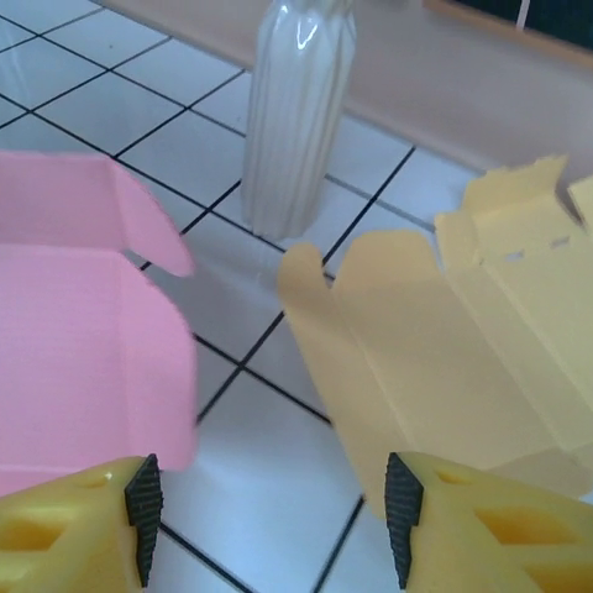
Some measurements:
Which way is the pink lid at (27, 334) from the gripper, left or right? Left.
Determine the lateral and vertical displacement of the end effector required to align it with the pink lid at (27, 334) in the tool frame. 95 mm to the left, 25 mm down.
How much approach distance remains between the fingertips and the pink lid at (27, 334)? 98 mm.
